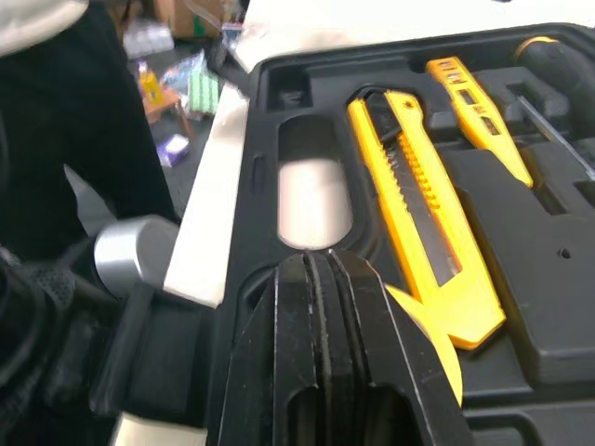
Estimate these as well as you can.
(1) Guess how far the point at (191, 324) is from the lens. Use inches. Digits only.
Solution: 4.3
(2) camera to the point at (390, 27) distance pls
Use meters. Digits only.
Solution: 0.304
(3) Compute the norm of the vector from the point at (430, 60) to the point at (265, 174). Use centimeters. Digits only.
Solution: 13.3
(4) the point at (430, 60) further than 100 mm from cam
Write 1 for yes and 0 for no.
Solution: 1
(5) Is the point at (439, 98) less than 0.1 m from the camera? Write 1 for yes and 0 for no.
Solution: 0
